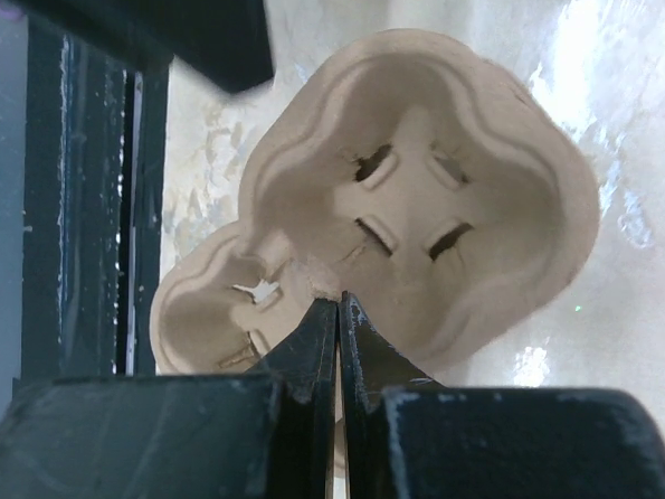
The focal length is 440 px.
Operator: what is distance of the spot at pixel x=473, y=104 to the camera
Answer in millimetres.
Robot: 136 mm.
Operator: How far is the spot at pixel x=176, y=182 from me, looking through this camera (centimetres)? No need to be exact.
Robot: 35 cm.
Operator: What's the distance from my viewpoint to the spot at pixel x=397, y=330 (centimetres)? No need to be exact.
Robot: 17 cm.
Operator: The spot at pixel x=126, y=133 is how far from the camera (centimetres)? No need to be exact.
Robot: 36 cm.
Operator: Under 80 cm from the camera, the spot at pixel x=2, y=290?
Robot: Yes.
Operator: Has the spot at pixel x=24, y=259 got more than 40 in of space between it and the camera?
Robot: No.
